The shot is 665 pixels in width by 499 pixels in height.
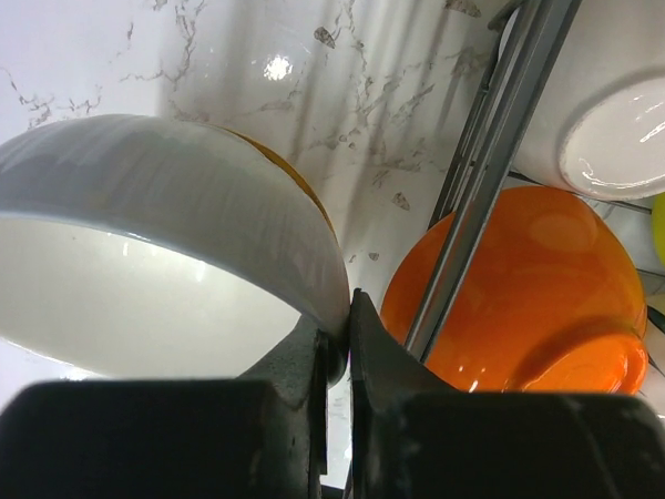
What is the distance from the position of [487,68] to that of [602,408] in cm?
19.6

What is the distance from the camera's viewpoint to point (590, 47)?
132mm

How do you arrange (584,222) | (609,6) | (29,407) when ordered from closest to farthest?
(29,407) → (609,6) → (584,222)

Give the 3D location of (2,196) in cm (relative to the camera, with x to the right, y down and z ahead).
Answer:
(-6.4, -1.0, 8.6)

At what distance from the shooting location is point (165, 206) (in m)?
0.087

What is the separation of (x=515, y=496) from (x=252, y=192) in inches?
3.40

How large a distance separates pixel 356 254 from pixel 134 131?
14.9 cm

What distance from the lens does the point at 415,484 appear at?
0.033 m

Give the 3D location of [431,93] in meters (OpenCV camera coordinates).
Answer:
(0.047, -0.073, 0.201)

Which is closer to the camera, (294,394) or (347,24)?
(294,394)

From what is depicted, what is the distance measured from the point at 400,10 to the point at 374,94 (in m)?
0.037

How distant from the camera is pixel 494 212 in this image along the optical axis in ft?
0.552

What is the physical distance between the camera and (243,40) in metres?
0.196

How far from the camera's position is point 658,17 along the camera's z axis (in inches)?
4.87

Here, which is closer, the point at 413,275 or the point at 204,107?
the point at 413,275

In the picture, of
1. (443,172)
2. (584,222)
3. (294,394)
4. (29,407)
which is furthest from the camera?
(443,172)

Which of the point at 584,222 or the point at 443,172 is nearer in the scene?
the point at 584,222

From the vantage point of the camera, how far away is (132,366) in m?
0.187

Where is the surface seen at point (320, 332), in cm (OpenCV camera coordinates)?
(-0.3, 2.0, 10.8)

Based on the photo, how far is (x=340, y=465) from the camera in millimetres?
302

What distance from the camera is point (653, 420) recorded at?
3.1 centimetres

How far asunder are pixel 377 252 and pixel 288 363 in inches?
6.01

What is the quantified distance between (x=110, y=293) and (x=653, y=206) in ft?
0.837
